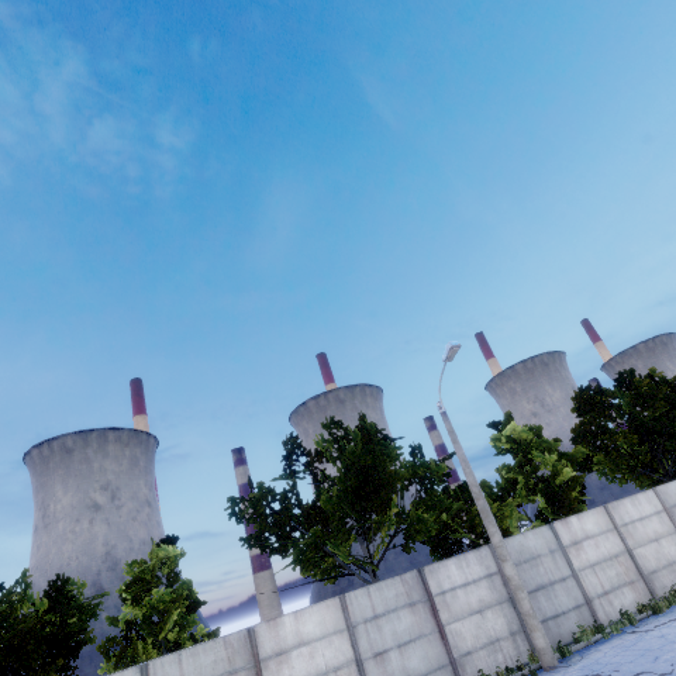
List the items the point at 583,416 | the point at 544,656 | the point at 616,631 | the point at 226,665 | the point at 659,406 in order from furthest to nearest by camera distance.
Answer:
the point at 583,416, the point at 659,406, the point at 616,631, the point at 544,656, the point at 226,665

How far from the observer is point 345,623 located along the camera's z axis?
13.4 metres

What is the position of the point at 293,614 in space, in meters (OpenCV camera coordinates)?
(-1.35, 8.54, 13.18)

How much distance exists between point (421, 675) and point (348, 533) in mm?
5367

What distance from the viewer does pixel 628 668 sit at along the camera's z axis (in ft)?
35.5

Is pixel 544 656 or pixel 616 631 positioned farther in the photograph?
pixel 616 631

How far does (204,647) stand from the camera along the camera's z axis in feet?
39.8

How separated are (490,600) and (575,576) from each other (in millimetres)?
3669

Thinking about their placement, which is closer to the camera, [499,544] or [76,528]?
[499,544]

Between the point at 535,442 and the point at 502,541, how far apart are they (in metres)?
7.39

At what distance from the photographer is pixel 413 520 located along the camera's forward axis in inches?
705

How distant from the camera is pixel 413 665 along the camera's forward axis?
13.1 metres

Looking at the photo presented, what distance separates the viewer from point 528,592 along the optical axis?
597 inches

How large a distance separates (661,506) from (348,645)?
1457 cm

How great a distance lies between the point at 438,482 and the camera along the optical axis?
18.6 meters

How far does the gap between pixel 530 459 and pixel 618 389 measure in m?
9.57

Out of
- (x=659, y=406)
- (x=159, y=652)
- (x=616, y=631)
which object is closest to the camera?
(x=616, y=631)

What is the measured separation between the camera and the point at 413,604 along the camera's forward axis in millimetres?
14095

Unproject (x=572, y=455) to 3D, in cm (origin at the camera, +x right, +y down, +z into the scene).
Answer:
(1047, 538, 1960)

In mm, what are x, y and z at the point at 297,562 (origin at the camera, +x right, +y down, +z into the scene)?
(-1595, 9100, 17411)

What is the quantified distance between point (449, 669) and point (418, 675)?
1.05 meters

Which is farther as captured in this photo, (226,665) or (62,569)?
(62,569)

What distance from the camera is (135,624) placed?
54.0 feet
